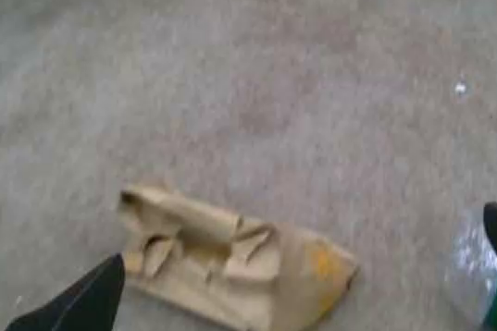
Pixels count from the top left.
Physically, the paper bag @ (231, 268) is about 16.0 cm in length.
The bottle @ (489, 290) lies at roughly 27.7 cm from the camera.
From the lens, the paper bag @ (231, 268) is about 30.2 cm away.
